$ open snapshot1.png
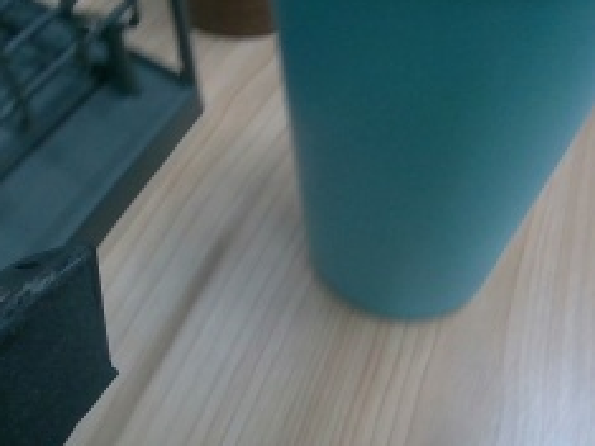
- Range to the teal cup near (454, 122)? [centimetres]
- Around 9.9 centimetres
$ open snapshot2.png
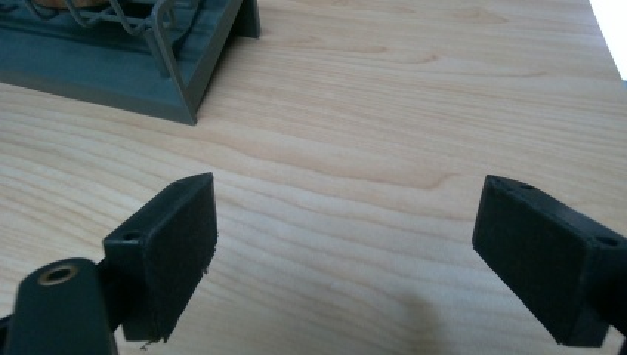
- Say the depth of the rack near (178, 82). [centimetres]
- Around 15.4 centimetres
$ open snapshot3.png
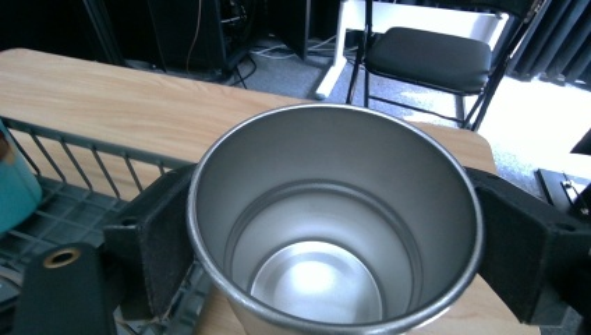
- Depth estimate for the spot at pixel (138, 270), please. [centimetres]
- Around 6.2 centimetres
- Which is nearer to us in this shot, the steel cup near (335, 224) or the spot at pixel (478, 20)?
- The steel cup near (335, 224)
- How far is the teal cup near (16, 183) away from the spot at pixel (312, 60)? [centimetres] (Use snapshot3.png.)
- Around 191.9 centimetres
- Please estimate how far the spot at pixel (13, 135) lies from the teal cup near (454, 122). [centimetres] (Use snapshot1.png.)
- Around 15.0 centimetres
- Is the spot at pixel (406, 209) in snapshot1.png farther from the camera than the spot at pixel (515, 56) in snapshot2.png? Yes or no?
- No
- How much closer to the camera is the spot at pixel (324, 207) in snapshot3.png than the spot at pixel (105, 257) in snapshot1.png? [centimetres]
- 6.0 centimetres
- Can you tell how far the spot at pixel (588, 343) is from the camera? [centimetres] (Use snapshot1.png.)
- Around 16.1 centimetres
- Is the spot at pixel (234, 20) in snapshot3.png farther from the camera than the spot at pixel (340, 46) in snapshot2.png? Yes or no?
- Yes
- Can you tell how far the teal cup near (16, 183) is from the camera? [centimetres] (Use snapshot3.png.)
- Around 21.0 centimetres
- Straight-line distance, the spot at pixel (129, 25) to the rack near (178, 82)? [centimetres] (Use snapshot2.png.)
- Around 3.2 centimetres
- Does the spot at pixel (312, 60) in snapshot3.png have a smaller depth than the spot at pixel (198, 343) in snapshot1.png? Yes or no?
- No
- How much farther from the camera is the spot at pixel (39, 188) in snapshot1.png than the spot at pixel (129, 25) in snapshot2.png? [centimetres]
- 3.2 centimetres
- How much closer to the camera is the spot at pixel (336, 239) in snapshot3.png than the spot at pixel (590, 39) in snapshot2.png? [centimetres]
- 8.8 centimetres
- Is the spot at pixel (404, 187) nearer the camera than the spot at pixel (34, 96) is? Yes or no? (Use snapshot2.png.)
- Yes
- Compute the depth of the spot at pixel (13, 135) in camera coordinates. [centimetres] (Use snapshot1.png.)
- Around 18.6 centimetres
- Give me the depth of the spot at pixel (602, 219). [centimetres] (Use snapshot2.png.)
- Around 13.6 centimetres
